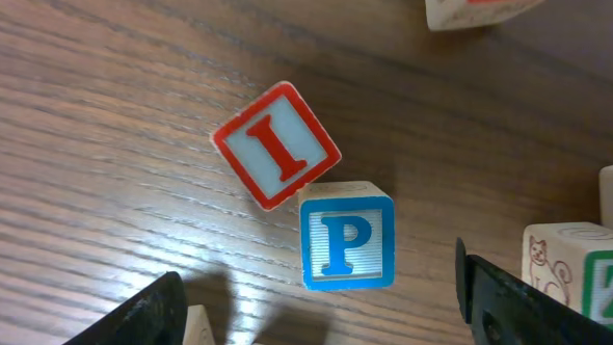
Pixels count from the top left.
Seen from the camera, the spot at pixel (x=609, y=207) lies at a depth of 13.3 centimeters.
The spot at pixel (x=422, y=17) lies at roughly 12.7 centimeters from the camera.
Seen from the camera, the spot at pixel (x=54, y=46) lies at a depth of 12.4 centimeters.
